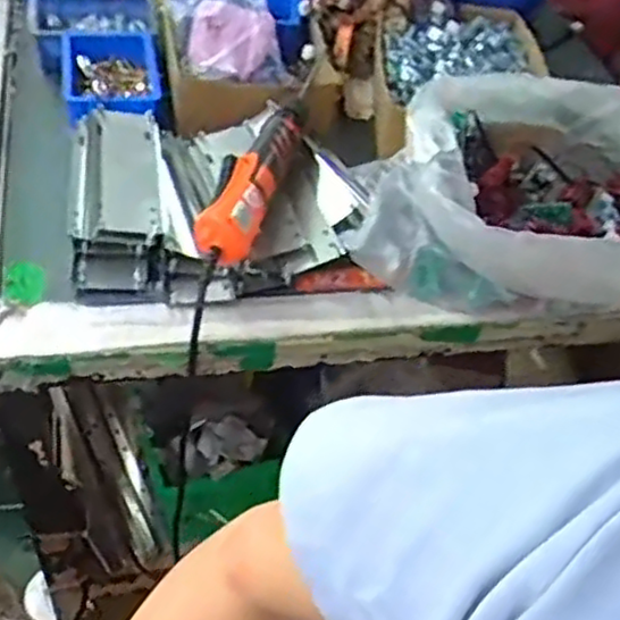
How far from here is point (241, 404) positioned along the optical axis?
976 millimetres

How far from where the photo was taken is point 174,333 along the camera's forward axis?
673mm

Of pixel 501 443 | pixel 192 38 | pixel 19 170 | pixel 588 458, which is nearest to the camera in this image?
pixel 588 458

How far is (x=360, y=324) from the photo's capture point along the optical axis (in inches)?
28.03

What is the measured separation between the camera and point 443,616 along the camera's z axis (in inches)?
10.17

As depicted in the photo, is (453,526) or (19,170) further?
(19,170)

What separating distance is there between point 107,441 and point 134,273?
16.22 inches

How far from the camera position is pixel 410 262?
28.90 inches

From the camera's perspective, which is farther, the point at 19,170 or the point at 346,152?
the point at 346,152

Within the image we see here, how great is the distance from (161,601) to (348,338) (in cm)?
33.9

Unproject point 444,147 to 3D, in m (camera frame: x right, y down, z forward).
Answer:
(0.121, -0.147, 0.744)

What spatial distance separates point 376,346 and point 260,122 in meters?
0.264

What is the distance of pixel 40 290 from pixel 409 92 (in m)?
0.465

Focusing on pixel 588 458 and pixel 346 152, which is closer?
pixel 588 458

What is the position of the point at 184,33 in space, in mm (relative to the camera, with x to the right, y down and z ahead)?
(-140, -307, 913)

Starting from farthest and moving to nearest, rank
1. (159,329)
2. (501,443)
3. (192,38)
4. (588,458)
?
(192,38)
(159,329)
(501,443)
(588,458)

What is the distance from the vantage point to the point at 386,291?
74.7cm

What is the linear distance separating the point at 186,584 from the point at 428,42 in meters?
0.761

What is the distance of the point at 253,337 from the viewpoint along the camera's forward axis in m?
0.685

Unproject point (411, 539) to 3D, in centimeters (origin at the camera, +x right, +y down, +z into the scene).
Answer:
(3.4, 7.6, 26.5)

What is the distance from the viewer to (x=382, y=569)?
283 mm

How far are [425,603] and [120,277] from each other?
0.505 metres

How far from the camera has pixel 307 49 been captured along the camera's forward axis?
0.977 m
